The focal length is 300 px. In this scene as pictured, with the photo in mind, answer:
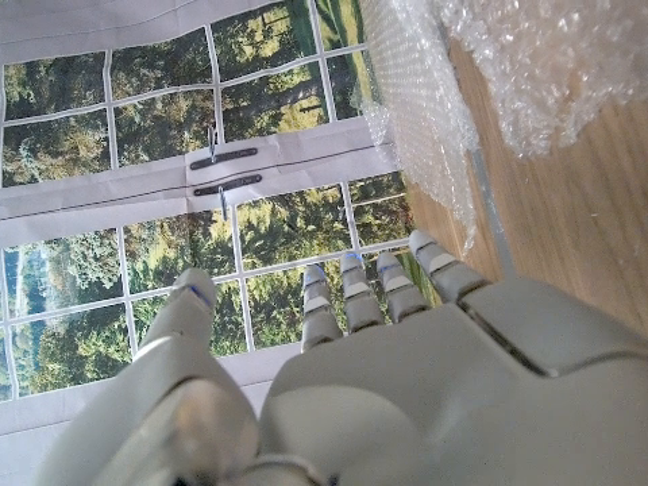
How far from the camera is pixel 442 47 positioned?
0.209 m

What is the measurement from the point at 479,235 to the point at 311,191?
306 millimetres

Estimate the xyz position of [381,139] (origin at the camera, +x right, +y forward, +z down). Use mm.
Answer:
(91, 479, -150)

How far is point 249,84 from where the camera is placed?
55.7 centimetres

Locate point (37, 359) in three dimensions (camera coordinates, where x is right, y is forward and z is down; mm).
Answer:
(-474, 495, 178)

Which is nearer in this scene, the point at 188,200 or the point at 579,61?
the point at 579,61

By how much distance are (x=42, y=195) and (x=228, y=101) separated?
1.173 ft

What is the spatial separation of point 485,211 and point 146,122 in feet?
1.890

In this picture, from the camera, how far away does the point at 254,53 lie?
1.851 ft

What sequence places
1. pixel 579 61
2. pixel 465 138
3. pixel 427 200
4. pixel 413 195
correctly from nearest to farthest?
pixel 579 61, pixel 465 138, pixel 427 200, pixel 413 195

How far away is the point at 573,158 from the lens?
14.3 cm

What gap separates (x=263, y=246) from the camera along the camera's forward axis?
510 millimetres

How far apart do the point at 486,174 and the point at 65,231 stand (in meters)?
0.639

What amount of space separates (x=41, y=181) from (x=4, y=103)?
0.556 feet

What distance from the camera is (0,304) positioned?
50.4 centimetres

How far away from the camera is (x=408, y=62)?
1.057 ft

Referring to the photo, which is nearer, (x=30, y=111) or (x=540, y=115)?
(x=540, y=115)

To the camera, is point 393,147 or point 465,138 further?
point 393,147

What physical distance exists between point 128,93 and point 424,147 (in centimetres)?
54.4

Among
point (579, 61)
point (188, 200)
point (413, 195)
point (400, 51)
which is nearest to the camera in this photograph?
point (579, 61)

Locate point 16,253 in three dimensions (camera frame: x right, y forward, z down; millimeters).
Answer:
(-522, 513, 16)

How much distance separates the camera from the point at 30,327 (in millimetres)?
500

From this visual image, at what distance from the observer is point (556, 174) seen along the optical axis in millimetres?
156
